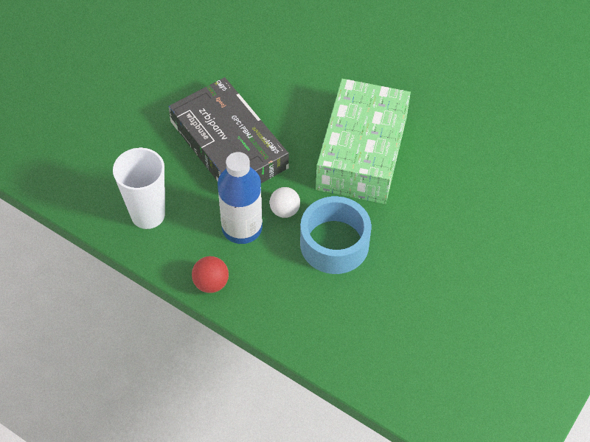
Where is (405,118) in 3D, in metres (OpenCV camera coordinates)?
(0.165, -0.152, 1.567)

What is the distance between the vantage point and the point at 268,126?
5.162 ft

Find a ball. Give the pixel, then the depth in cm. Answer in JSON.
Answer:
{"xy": [209, 274], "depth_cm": 138.4}

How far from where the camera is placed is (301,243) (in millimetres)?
1443

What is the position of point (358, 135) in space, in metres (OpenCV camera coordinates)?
(0.090, -0.121, 1.487)

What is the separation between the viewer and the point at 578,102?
63.08 inches

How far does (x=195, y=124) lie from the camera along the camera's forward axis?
5.002 ft

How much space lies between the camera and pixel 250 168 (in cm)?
137.0

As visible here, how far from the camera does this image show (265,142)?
1.509 meters

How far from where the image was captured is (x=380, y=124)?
149.7 cm

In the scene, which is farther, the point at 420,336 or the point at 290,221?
the point at 290,221

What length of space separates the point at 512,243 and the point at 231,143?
0.419 metres

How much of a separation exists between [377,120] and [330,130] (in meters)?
0.071

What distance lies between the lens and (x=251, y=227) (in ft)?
4.708

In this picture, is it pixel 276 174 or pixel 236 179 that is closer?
pixel 236 179

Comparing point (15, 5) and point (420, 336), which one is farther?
point (15, 5)

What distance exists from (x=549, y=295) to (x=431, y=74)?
407mm

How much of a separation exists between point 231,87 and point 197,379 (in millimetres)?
907
